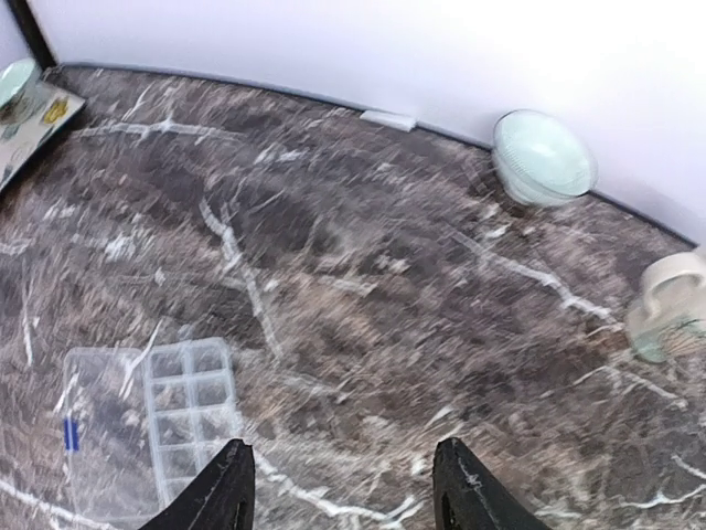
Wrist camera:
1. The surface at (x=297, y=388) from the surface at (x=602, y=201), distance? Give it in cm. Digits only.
39.8
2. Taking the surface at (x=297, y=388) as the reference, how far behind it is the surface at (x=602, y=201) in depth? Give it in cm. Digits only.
10.3
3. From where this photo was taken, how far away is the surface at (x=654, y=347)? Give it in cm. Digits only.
26.9
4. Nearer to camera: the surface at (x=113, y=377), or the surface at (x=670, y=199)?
surface at (x=113, y=377)
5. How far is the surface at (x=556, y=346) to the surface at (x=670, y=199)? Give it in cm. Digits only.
28.3
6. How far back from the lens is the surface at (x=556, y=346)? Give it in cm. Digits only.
29.5
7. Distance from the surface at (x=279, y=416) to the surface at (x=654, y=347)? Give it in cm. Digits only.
34.5
